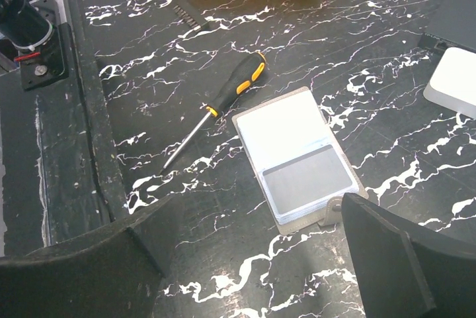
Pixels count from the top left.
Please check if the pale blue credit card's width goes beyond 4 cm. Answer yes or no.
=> yes
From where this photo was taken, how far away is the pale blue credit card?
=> I'd estimate 33.7 cm.
